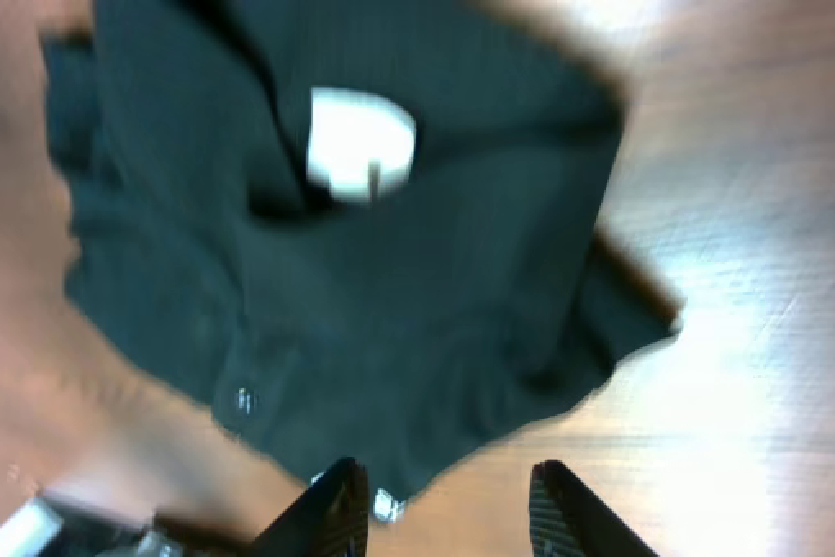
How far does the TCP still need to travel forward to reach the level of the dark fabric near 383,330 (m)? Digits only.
0.114
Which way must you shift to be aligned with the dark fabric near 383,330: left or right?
left
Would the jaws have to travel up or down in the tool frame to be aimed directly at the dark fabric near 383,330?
down
